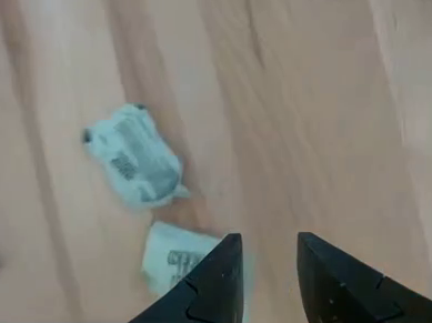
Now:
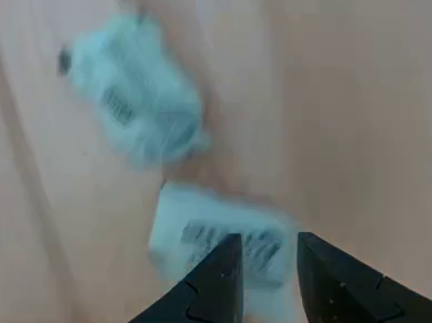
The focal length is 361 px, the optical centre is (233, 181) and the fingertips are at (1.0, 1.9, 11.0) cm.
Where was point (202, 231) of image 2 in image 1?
[181, 257]
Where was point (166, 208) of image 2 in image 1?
[154, 240]
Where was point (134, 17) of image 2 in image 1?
[137, 106]
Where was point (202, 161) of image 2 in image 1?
[182, 206]
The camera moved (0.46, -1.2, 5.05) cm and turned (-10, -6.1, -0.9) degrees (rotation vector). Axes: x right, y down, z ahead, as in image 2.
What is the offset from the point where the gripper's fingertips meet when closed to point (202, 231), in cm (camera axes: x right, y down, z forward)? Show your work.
In image 1: (181, 257)
Lens distortion: small
With the camera's turn undone = (181, 257) rotated by (10, 6.1, 0.9) degrees = (220, 192)
Disparity in y = 192 - 231 = -39 px
Pixels from centre = 192 - 181 = 11 px
Depth = (focal length · move down - pixels from centre · move ahead) / disparity = (361 · (-1.2) - 11 · 5.05) / (-39) = (-433.2 - 55.55) / (-39) = -488.75 / (-39) = 12.5 cm
Right of the camera = (x - centre x) · depth / focal length = (202 - 233) · 12.5 / 361 = -1.1 cm
Down from the camera = (y - centre y) · depth / focal length = (231 - 181) · 12.5 / 361 = 1.7 cm
From the fingertips = (right, down, depth) - fingertips = (-1.1, 1.7, 12.5) - (1.0, 1.9, 11.0) = (-2.1, -0.2, 1.5) cm
Would the fingertips close on that exact spot? maybe
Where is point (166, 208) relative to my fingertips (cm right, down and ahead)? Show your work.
In image 1: (154, 240)
Lens distortion: small
With the camera's turn undone = (154, 240) rotated by (10, 6.1, 0.9) degrees = (194, 175)
Disparity in y = 175 - 208 = -33 px
Pixels from centre = 175 - 181 = -6 px
Depth = (focal length · move down - pixels from centre · move ahead) / disparity = (361 · (-1.2) - (-6) · 5.05) / (-33) = (-433.2 - (-30.3)) / (-33) = -402.9 / (-33) = 12.2 cm
Right of the camera = (x - centre x) · depth / focal length = (166 - 233) · 12.2 / 361 = -2.3 cm
Down from the camera = (y - centre y) · depth / focal length = (208 - 181) · 12.2 / 361 = 0.9 cm
From the fingertips = (right, down, depth) - fingertips = (-2.3, 0.9, 12.2) - (1.0, 1.9, 11.0) = (-3.3, -1.0, 1.2) cm
Would the fingertips close on that exact spot? maybe
